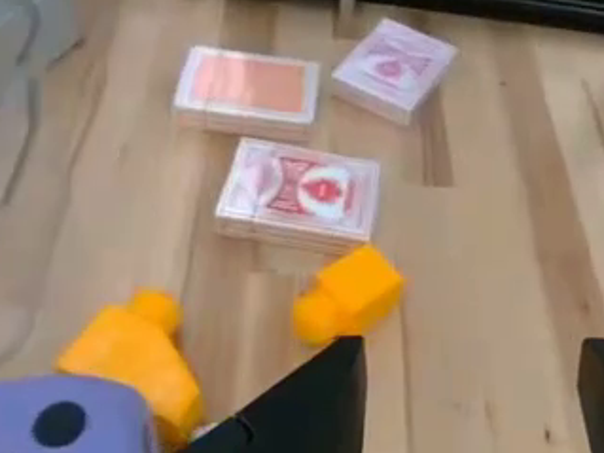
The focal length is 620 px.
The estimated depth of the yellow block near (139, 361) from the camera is 0.299 m.
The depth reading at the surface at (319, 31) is 0.522 m.
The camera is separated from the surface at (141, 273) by 0.367 m.
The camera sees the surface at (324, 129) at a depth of 0.447 m.
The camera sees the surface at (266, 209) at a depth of 0.377 m.
